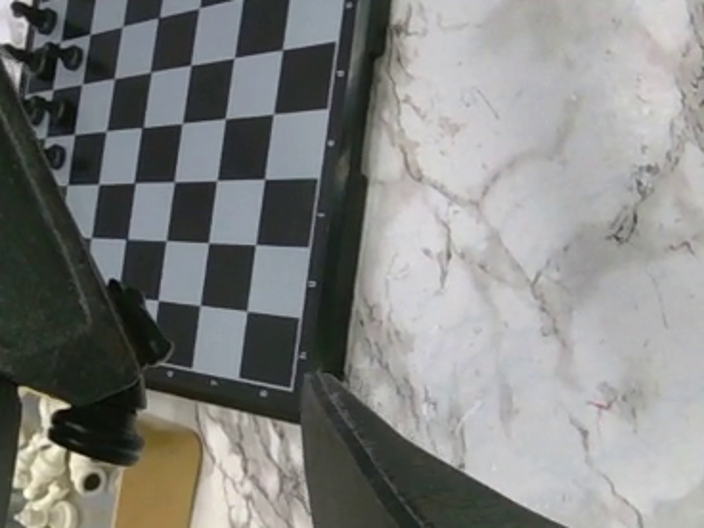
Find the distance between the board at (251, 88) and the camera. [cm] ~41.0 cm
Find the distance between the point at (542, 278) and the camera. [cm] ~33.1 cm
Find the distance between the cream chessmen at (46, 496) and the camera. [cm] ~46.1 cm
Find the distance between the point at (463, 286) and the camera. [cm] ~34.9 cm
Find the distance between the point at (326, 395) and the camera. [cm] ~13.1 cm
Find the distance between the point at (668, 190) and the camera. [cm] ~31.1 cm
